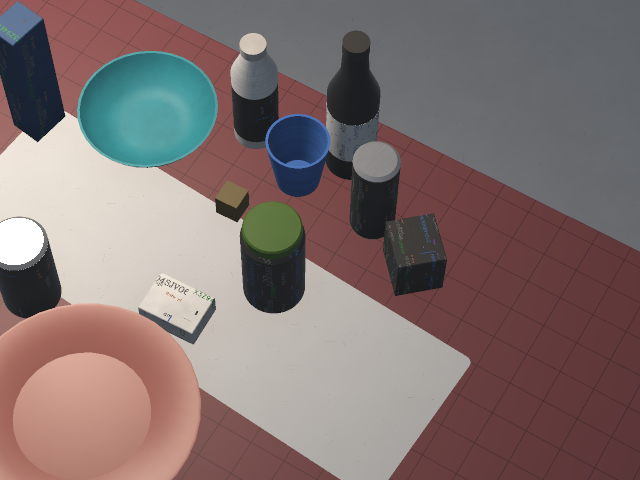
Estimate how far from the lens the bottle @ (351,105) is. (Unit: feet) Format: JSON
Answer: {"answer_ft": 5.8}
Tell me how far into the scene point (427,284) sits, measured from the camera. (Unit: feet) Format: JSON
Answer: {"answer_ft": 5.9}
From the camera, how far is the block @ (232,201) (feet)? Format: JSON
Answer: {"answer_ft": 6.0}
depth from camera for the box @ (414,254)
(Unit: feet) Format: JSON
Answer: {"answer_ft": 5.8}
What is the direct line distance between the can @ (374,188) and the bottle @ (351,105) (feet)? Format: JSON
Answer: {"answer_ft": 0.3}
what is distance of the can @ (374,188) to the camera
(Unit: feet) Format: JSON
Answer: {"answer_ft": 5.8}
